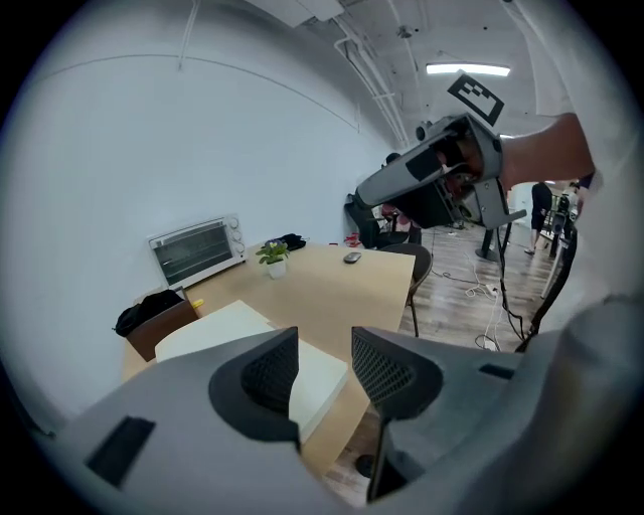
As far as I can tell, point (271, 264) is 21.1 inches from the camera.
The z-distance from the camera to point (428, 308) is 48.4 inches.
In this photo, of the folder at (216, 327) and point (399, 236), the more distant one is point (399, 236).
Point (454, 182) and the folder at (216, 327) are 18.2 inches apart.
From the lens, point (295, 349) is about 4.0 inches away.
The actual distance between point (450, 242) and point (373, 284) is close to 124.3 inches.
Point (454, 182) is at a depth of 5.2 inches.
As far as I can tell, point (373, 284) is 18.4 inches from the camera.
